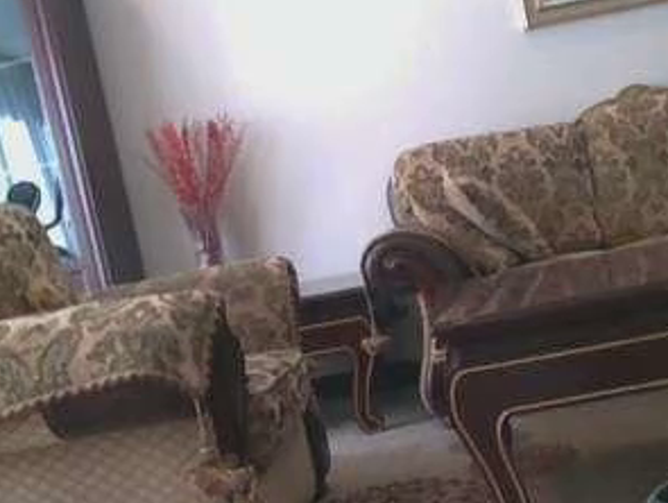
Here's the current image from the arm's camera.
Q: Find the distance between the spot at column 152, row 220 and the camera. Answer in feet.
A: About 12.8 feet.
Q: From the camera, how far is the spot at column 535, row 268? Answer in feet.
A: About 8.2 feet.
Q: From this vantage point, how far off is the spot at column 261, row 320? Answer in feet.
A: About 7.7 feet.
